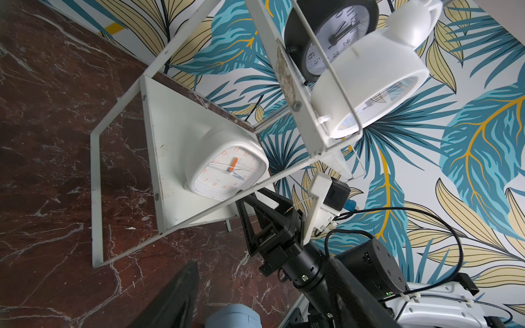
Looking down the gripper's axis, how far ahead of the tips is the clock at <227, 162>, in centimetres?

The clock at <227, 162> is 13.4 centimetres ahead.

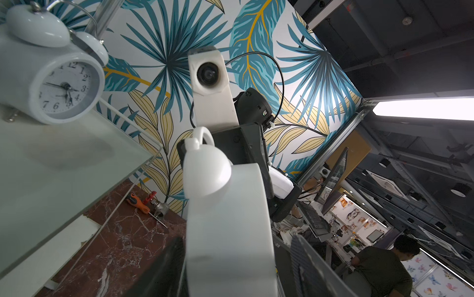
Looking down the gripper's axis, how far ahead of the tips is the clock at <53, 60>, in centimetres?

The clock at <53, 60> is 10.2 centimetres ahead.

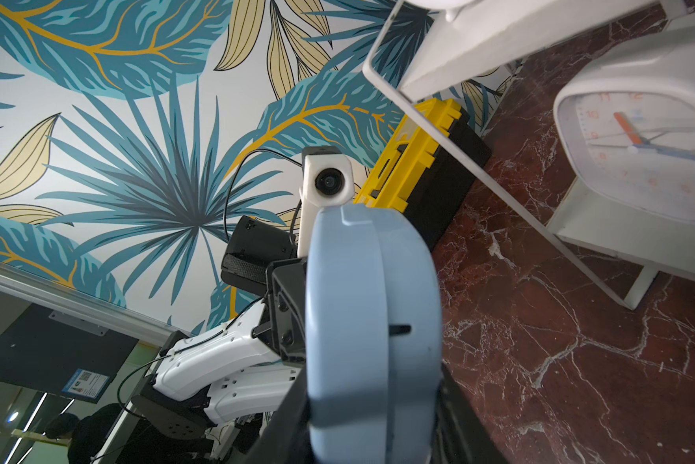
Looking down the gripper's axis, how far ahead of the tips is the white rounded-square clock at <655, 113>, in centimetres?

The white rounded-square clock at <655, 113> is 8.3 centimetres ahead.

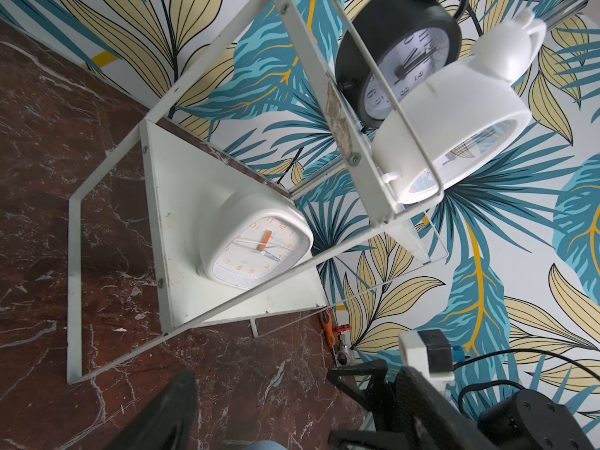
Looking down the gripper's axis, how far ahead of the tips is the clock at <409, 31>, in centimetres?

The clock at <409, 31> is 15.0 centimetres ahead.

